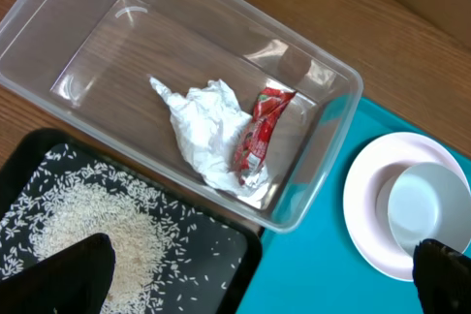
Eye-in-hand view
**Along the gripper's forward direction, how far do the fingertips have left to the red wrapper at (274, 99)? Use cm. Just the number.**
30.4

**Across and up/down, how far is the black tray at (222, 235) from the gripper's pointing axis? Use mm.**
left 51 / down 190

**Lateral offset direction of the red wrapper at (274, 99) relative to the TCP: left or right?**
right

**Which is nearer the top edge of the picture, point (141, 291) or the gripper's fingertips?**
The gripper's fingertips

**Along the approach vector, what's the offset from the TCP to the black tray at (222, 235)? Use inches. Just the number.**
8.3

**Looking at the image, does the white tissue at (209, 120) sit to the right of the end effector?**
No

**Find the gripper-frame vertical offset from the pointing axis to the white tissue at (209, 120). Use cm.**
down 6.0

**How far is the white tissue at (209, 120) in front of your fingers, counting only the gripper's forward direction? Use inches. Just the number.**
9.8

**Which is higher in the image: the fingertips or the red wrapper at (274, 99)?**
The red wrapper at (274, 99)

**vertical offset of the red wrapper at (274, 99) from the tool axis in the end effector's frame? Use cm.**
down 5.4

